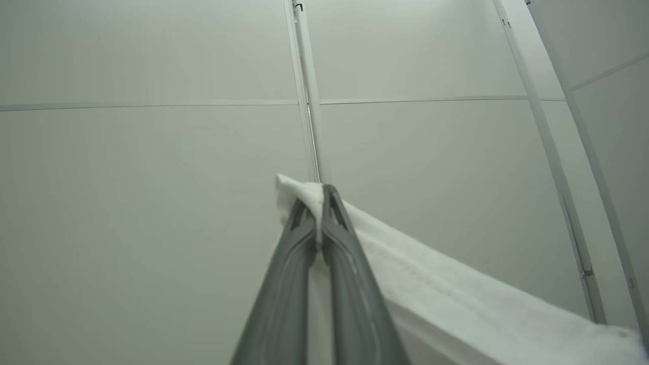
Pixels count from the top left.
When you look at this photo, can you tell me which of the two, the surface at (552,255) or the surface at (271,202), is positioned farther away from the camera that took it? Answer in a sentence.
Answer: Of the surface at (552,255) and the surface at (271,202), the one sitting further away is the surface at (552,255).
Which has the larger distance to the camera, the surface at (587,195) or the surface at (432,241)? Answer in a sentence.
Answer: From the camera's viewpoint, the farther of the surface at (587,195) and the surface at (432,241) is the surface at (587,195).
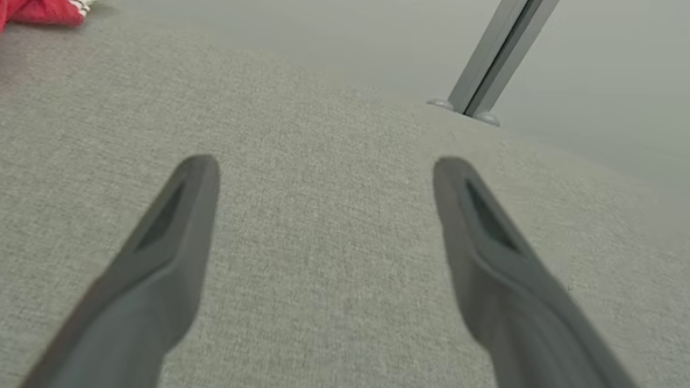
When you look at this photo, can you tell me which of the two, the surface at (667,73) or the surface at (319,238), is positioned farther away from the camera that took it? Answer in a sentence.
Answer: Of the surface at (667,73) and the surface at (319,238), the one sitting further away is the surface at (667,73).
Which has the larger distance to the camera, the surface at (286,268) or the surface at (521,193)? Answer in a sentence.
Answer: From the camera's viewpoint, the farther of the surface at (286,268) and the surface at (521,193) is the surface at (521,193).
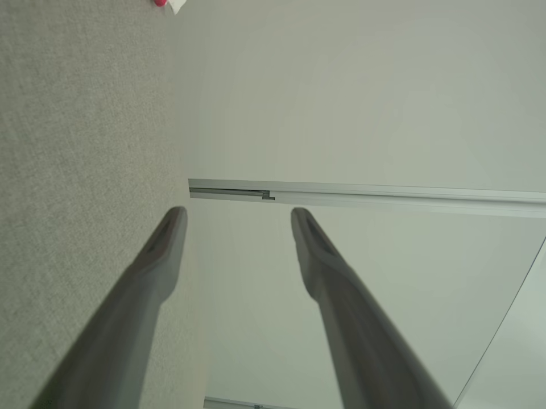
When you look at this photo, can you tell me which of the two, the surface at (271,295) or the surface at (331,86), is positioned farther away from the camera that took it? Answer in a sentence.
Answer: Of the surface at (271,295) and the surface at (331,86), the one sitting further away is the surface at (271,295).
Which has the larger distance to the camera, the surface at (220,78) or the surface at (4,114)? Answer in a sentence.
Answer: From the camera's viewpoint, the farther of the surface at (220,78) and the surface at (4,114) is the surface at (220,78).
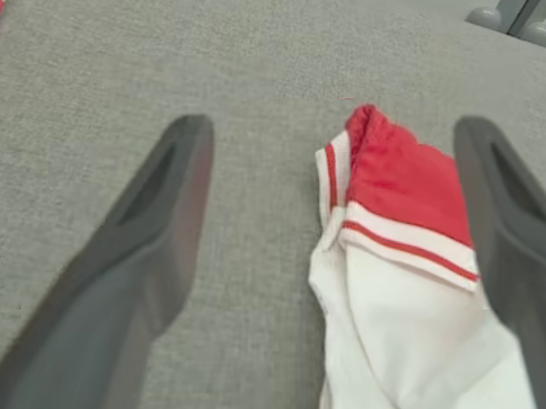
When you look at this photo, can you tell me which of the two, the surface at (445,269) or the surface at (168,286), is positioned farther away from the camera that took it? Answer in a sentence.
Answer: Of the surface at (445,269) and the surface at (168,286), the one sitting further away is the surface at (445,269).
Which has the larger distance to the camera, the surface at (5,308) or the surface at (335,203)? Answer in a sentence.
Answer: From the camera's viewpoint, the farther of the surface at (5,308) and the surface at (335,203) is the surface at (335,203).
